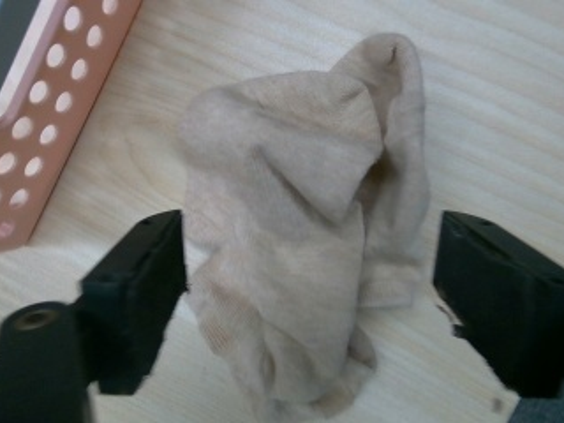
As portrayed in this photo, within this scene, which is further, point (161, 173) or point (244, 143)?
point (161, 173)

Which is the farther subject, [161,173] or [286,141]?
[161,173]

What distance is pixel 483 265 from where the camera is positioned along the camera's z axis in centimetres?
8.0

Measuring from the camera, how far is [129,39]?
17.8cm

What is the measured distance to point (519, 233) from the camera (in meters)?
0.171

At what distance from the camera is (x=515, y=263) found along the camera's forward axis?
0.072 meters

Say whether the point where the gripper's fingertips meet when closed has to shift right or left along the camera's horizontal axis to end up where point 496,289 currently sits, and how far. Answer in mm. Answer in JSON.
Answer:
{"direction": "right", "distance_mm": 35}

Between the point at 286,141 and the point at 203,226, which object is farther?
the point at 203,226

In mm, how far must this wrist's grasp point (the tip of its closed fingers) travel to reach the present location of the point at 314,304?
61

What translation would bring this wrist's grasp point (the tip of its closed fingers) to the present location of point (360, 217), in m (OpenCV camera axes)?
(0.026, -0.004, 0.052)

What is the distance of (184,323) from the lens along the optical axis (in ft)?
0.593

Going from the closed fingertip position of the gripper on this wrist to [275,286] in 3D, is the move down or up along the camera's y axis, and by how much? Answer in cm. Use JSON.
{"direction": "down", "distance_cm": 2.6}

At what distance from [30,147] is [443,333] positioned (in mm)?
192

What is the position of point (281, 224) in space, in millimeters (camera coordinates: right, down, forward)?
(0, 6, 164)

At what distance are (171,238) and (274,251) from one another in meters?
0.083

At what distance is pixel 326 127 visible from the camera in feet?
0.539

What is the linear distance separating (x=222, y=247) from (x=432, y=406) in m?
0.120

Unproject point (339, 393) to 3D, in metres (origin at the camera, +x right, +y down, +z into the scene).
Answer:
(0.026, 0.083, 0.174)

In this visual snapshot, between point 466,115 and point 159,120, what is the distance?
14.0 centimetres

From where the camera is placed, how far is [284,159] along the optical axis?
0.155 meters

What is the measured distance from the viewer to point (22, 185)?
0.515 feet

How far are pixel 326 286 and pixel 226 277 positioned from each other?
0.046m

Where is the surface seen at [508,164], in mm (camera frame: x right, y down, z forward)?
(100, -21, 170)

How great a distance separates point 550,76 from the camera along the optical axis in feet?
0.553

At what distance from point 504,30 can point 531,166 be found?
0.061 metres
